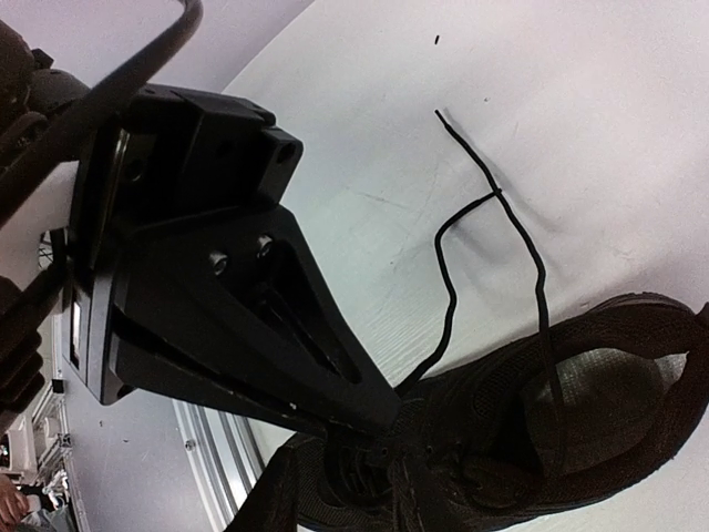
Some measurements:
Looking at point (x=234, y=106) and point (x=331, y=222), what sits nearer the lens is point (x=234, y=106).
The range from the camera to point (x=393, y=242) is 287 mm.
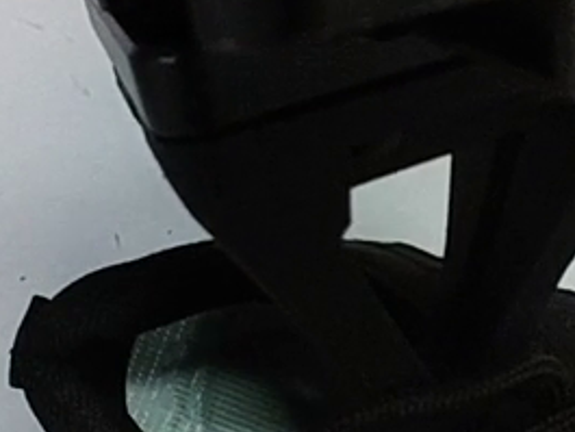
Looking at point (x=406, y=415) and point (x=163, y=357), what sits nearer the lens is point (x=406, y=415).
The range from the camera to point (x=237, y=352) is 146 mm.
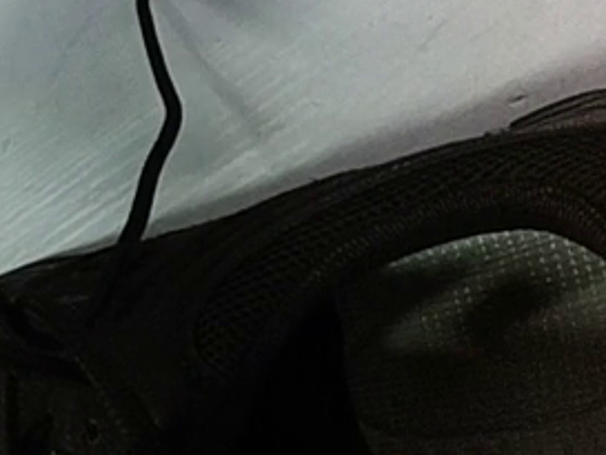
Looking at point (x=61, y=294) and point (x=367, y=300), what sits nearer the lens is point (x=367, y=300).
The range from the camera to point (x=391, y=351) is 136 mm.
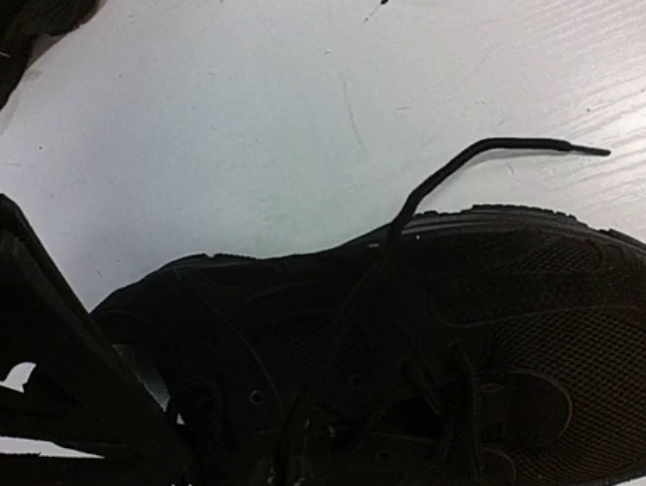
Looking at point (x=470, y=153) and point (x=167, y=14), what sits nearer the lens is point (x=470, y=153).
The range from the camera to point (x=425, y=90) is 198 mm.
